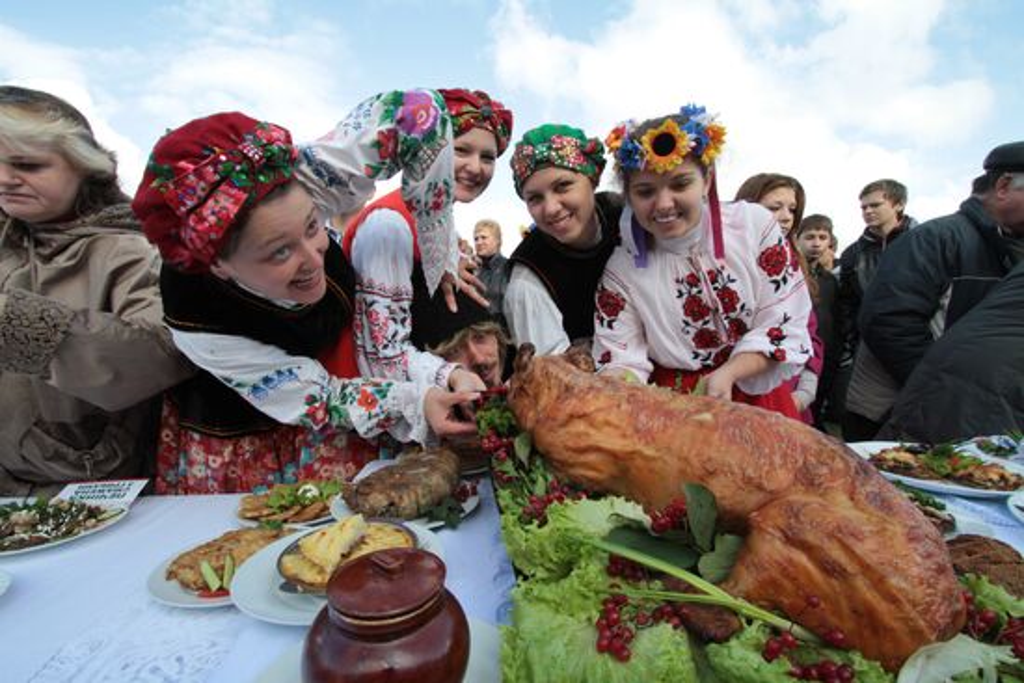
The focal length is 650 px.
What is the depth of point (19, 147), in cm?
112.6
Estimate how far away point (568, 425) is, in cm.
96.0
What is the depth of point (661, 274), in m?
1.49
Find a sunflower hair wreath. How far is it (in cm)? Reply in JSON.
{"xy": [669, 142], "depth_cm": 133.0}
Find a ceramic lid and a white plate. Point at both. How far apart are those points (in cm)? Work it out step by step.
Ceramic lid: pixel (386, 583), depth ≈ 56.8 cm
White plate: pixel (269, 581), depth ≈ 84.5 cm
Gap across the image ≈ 22.9 cm
Depth gap = 84.5 − 56.8 = 27.7 cm
Straight-line distance = √(gap across the image² + depth gap²) = √(22.9² + 27.7²) = 35.9 cm
